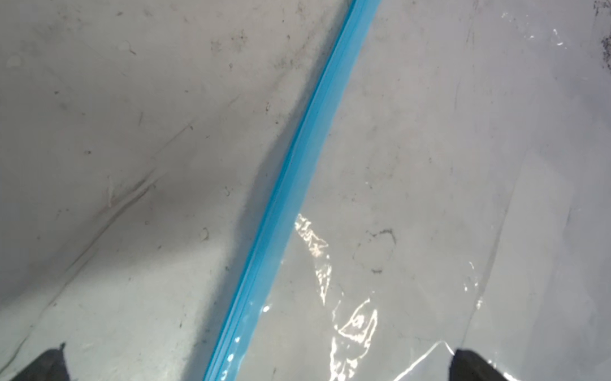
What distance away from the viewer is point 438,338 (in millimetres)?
212

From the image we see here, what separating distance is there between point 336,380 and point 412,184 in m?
0.09

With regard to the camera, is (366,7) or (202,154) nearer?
(202,154)

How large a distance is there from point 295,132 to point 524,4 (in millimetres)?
161

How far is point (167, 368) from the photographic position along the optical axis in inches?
5.67

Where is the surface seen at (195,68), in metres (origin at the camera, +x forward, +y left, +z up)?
(0.137, 0.042, 0.043)

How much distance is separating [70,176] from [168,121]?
0.04 metres

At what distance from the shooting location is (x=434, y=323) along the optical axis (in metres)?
0.21

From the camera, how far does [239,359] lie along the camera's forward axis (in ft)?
0.52

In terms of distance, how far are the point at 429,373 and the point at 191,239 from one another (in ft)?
0.47

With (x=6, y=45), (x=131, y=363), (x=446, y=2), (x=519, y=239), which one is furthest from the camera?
(x=519, y=239)

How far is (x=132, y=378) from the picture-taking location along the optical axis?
0.14 metres

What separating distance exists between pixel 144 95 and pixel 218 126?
29 mm

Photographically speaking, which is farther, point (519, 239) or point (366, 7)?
point (519, 239)

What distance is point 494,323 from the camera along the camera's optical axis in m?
0.23

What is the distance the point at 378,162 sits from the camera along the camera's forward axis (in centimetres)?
18.3

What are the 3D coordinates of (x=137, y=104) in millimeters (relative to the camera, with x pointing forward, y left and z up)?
(129, 61, 29)

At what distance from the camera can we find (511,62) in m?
0.22

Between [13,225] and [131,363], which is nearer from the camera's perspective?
[13,225]

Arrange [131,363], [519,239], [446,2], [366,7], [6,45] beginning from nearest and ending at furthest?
[6,45]
[131,363]
[366,7]
[446,2]
[519,239]

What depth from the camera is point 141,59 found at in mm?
127

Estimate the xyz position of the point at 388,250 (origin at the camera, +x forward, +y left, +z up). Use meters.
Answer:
(0.191, -0.038, -0.026)

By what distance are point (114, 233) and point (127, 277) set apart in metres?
0.02
